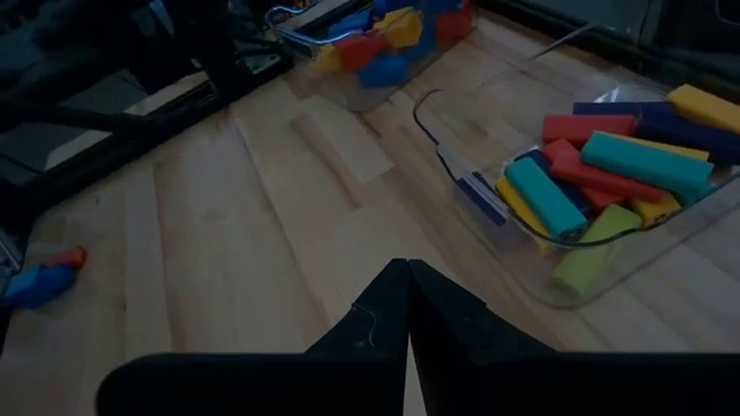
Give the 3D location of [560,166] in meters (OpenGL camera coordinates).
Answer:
(0.147, 0.035, -0.297)

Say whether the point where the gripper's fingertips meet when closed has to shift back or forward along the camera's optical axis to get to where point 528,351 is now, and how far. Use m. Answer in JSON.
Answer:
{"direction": "back", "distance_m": 0.052}

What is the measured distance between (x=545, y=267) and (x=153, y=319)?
0.37 meters

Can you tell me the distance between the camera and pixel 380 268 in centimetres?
32.9

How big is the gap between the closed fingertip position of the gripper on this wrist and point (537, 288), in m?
0.20

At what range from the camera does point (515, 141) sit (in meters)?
0.37

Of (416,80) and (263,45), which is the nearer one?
(416,80)

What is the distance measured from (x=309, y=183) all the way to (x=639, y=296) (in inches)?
12.53

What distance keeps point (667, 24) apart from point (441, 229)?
0.934ft

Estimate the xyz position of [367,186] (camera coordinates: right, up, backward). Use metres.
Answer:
(-0.008, 0.026, -0.393)

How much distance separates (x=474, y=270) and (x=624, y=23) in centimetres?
32.3

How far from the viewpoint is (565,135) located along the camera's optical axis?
0.33 meters

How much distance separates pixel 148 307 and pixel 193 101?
0.35m

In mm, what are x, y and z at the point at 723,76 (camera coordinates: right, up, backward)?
(295, 114, -316)

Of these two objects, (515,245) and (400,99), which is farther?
(400,99)

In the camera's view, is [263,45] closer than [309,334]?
No

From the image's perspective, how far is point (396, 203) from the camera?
1.205 feet

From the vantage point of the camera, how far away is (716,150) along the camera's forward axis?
278mm

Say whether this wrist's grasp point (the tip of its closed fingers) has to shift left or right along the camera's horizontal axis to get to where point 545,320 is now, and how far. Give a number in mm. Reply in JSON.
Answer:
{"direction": "right", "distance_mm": 109}

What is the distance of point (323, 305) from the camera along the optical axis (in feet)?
1.06

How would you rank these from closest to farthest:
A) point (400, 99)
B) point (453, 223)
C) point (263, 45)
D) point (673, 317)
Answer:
point (673, 317)
point (453, 223)
point (400, 99)
point (263, 45)

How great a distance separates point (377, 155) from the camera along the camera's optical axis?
0.42 metres

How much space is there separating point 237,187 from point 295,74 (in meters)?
0.23

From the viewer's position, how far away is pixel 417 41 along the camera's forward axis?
19.00 inches

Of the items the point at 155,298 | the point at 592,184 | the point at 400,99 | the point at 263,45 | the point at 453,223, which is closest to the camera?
the point at 592,184

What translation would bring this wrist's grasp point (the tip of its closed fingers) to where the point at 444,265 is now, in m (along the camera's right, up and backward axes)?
(0.047, -0.026, -0.203)

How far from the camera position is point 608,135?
281 millimetres
